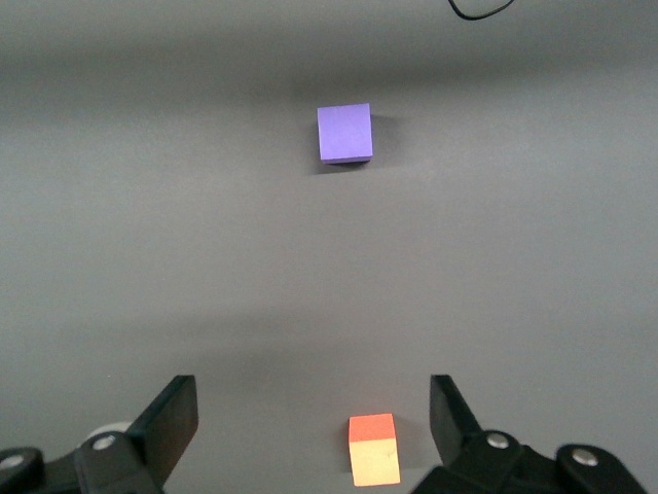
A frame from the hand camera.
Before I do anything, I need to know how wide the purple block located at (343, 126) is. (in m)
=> 0.062
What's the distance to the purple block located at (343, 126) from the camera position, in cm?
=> 46.6
